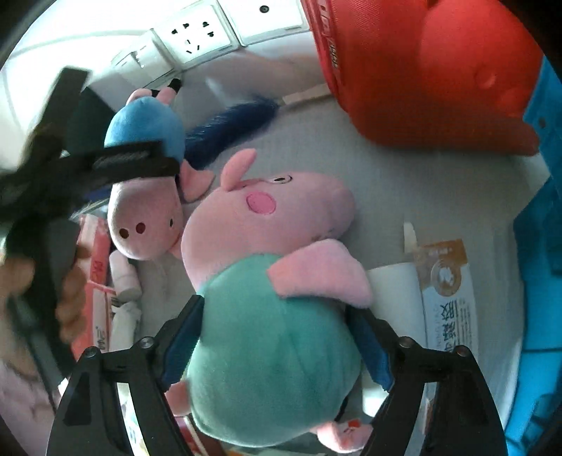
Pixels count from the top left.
Question: Depth reading at the point at column 178, row 297?
A) 9.2cm B) 19.0cm
Answer: B

